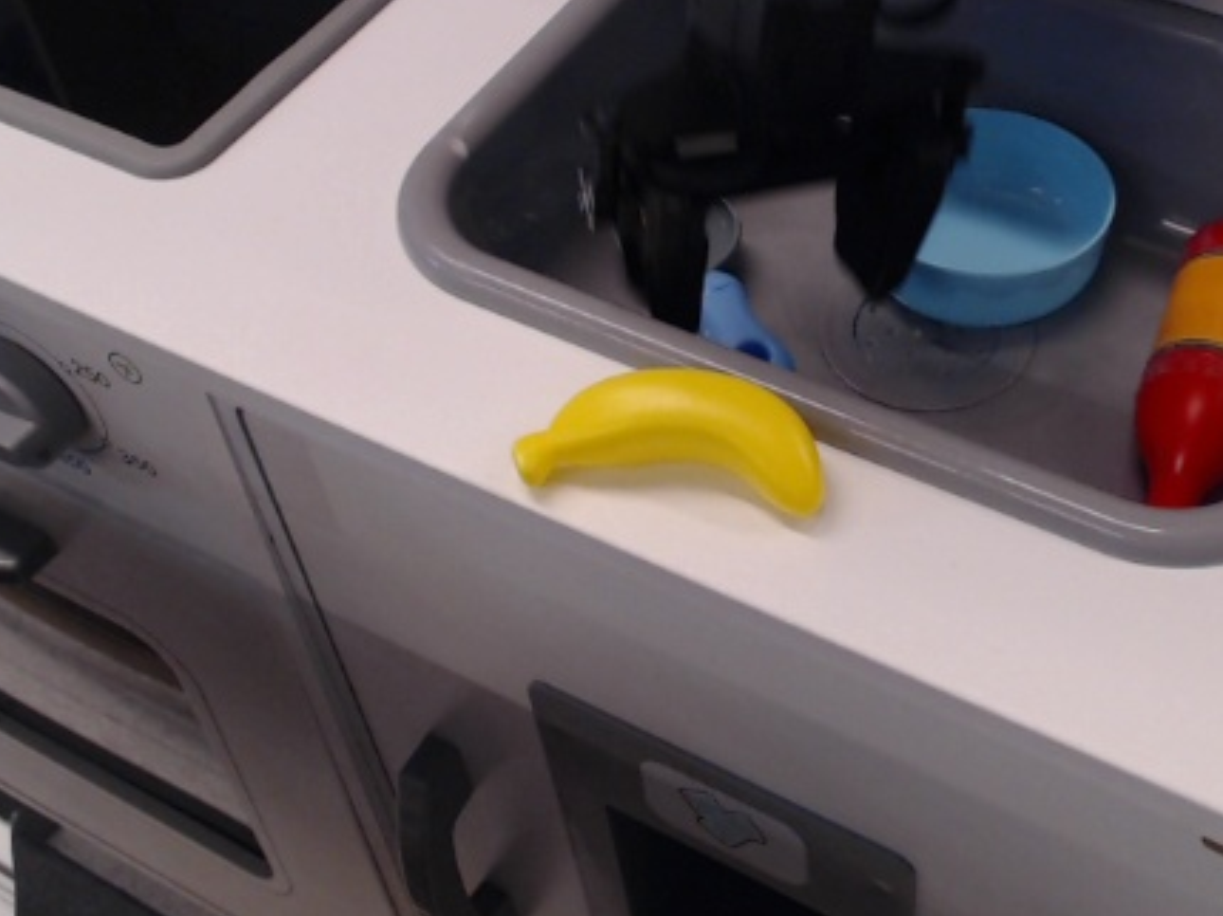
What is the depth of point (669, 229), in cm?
40.9
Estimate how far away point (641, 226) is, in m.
0.41
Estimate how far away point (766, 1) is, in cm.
38.6
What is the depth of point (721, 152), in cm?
42.5
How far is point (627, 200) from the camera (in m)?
0.41
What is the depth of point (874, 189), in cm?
44.9
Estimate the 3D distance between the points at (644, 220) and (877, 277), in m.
0.07
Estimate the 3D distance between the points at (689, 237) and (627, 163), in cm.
2.3
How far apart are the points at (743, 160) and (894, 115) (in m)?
0.04
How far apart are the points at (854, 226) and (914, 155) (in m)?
0.04
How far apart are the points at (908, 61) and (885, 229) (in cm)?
4.4
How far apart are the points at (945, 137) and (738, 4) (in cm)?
6.7
